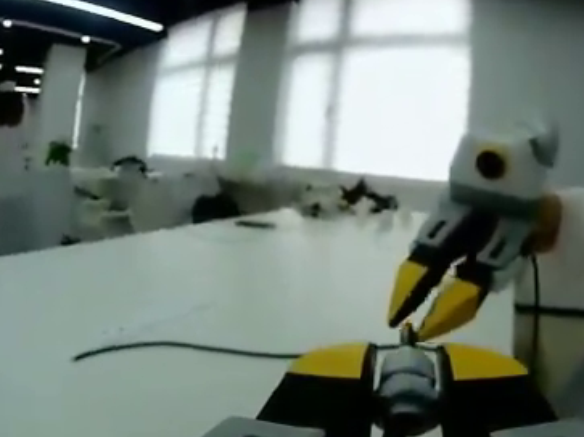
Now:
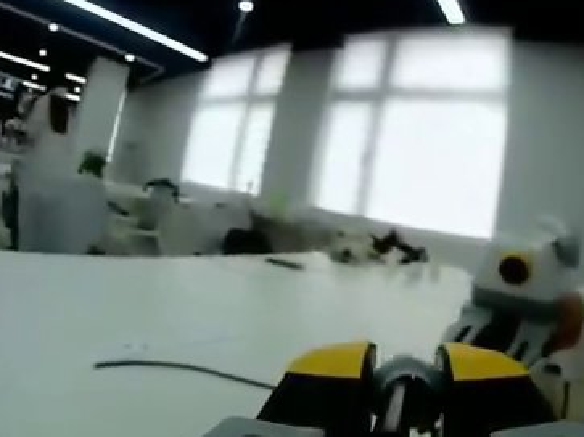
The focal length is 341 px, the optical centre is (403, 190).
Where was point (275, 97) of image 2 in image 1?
[234, 58]
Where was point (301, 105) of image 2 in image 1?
[261, 63]
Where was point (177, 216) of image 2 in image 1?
[147, 192]
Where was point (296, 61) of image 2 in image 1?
[253, 20]
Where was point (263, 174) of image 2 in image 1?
[227, 137]
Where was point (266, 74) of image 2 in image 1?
[223, 36]
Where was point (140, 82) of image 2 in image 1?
[98, 63]
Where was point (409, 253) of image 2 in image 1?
[378, 201]
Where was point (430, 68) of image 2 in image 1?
[389, 14]
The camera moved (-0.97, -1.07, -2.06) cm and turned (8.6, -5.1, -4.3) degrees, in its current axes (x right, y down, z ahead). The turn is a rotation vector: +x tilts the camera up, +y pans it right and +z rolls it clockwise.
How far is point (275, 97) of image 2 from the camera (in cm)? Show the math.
Same point in image 1: (234, 58)
Lens distortion: too large to triangulate
Depth by eye ≈ 325.9 cm
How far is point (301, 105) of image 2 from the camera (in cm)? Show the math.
Same point in image 1: (261, 63)
Lens distortion: too large to triangulate
Depth by eye ≈ 313.2 cm
